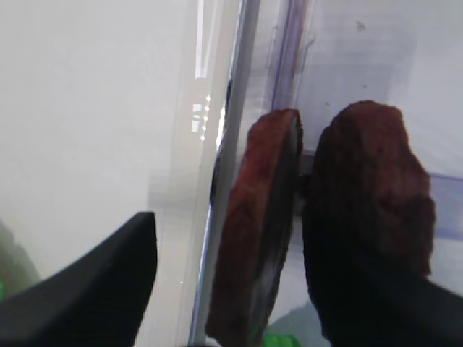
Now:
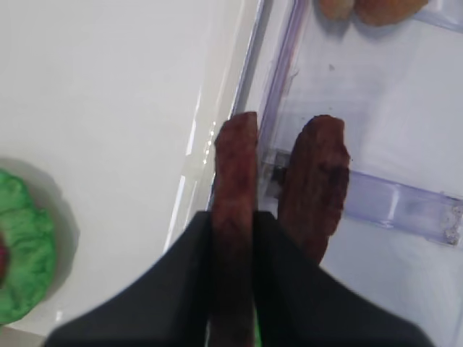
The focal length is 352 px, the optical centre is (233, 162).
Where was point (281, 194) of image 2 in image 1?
[304, 209]
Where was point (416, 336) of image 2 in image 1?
on the gripper
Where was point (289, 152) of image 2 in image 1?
[311, 153]
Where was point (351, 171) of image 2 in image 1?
hidden
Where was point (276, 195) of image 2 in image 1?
[299, 211]
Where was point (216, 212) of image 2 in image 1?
on the gripper
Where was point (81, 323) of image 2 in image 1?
on the gripper
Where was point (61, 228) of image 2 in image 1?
[20, 282]
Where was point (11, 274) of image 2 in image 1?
out of view
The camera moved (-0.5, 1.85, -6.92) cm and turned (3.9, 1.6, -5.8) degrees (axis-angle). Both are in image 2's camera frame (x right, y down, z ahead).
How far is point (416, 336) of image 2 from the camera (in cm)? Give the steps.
Match in image 1: it moves with the camera, so can't triangulate
Depth by eye ≈ 5.3 cm
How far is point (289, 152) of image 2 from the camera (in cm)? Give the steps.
Match in image 1: (311, 153)
Lens distortion: small
Corrected for the turn = (311, 153) rotated by (-3.9, -1.6, 5.8) degrees = (300, 184)
Parallax in y = 184 − 152 = 32 px
Pixels from centre = 184 − 162 = 22 px
Depth = (focal length × move down − pixels from centre × move ahead) / parallax = (352 × 1.85 − 22 × (-6.92)) / 32 = (651.2 − (-152.24)) / 32 = 803.44 / 32 = 25.1 cm
